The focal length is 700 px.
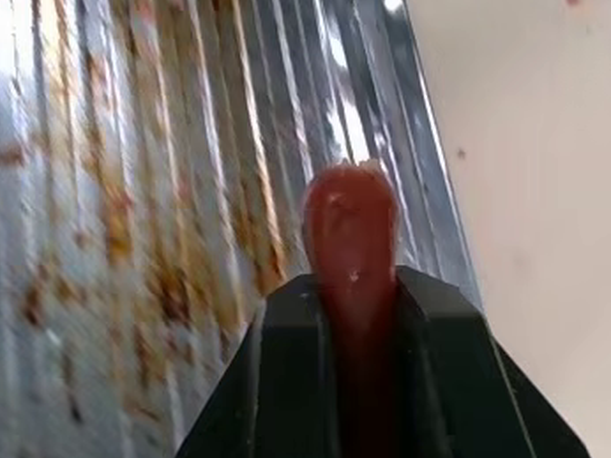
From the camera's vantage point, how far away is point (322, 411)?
65 millimetres

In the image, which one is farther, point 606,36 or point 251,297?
point 606,36

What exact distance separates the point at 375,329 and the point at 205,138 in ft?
0.362

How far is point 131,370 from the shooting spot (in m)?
0.162

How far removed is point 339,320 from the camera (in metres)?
0.083

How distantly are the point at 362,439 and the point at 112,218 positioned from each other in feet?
0.354

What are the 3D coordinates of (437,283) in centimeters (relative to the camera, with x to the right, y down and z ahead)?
(1.6, 0.7, 8.5)

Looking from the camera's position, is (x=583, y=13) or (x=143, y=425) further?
(x=583, y=13)

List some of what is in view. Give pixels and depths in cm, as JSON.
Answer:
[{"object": "red-brown sausage", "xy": [346, 227], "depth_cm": 8.3}]

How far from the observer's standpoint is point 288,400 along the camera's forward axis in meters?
0.066

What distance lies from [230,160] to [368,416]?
109 mm

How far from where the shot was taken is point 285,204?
0.179 m

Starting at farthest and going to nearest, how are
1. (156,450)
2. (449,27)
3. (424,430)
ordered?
(449,27), (156,450), (424,430)

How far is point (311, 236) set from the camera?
85 millimetres

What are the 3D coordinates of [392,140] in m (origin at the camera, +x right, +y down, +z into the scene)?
(0.023, -0.024, 0.188)

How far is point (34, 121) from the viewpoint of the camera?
0.578 feet

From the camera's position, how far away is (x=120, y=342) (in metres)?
0.164
